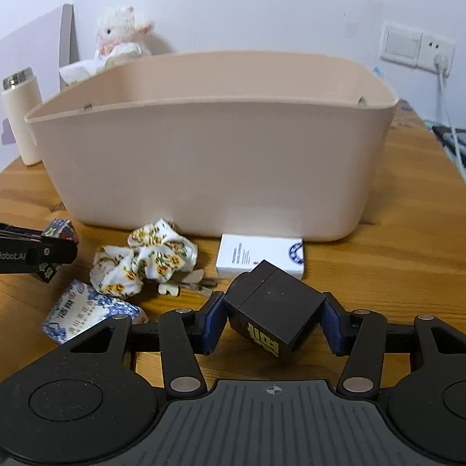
In camera coordinates, the dark cube @ column 274, row 309 has a depth of 4.7 inches.
The dark cube @ column 274, row 309 measures 1.6 inches across.
The photo places the small white box @ column 239, row 252 at a depth of 8.1 inches.
The estimated depth of the beige bin from the camera is 6.3 inches.
